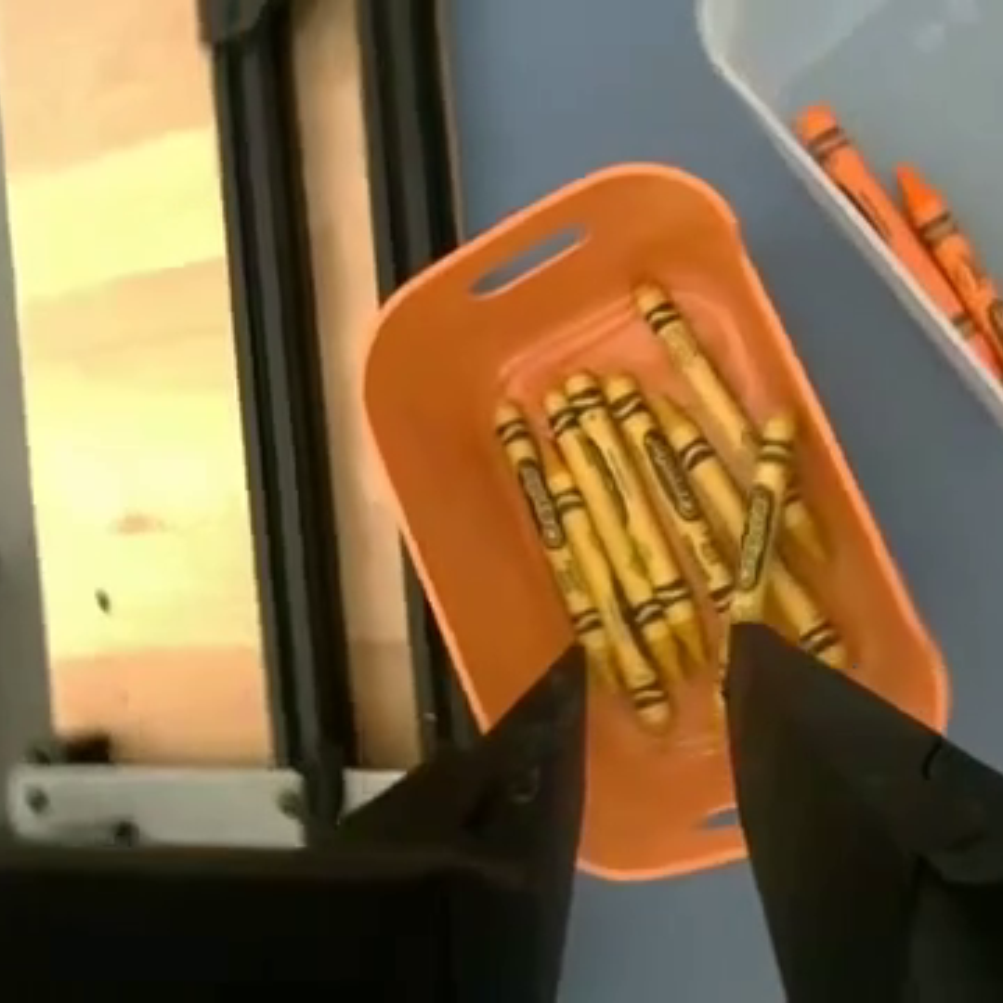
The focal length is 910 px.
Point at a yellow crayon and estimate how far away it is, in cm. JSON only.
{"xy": [580, 449], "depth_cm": 26.5}
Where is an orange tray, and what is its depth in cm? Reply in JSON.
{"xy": [480, 338], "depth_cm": 25.7}
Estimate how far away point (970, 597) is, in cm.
23.7
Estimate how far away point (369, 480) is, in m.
0.300
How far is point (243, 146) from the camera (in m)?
0.296
